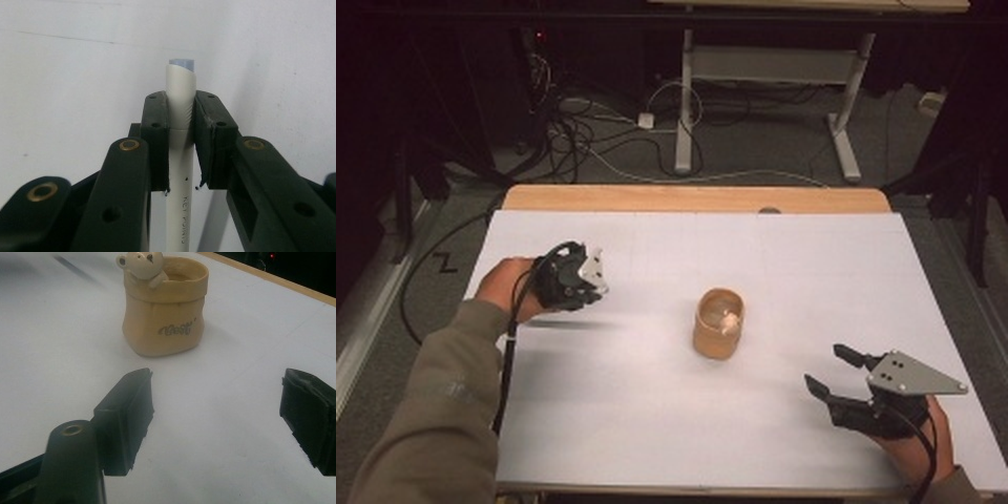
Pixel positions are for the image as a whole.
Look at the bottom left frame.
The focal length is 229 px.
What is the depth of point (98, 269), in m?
0.374
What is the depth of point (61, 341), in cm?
23.6
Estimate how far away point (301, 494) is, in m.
0.151
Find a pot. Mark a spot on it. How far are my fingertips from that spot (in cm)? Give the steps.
Where the fingertips would meet: at (217, 391), depth ≈ 11.2 cm
Pot: at (165, 304), depth ≈ 19.9 cm
Forward = object depth - fingertip depth = 19.9 - 11.2 = 8.7 cm
Right of the fingertips ≈ -3.8 cm
Down from the fingertips ≈ -7.1 cm
Total distance = sqrt(forward^2 + right^2 + down^2) = sqrt(8.7^2 + (-3.8)^2 + (-7.1)^2) = 11.9 cm
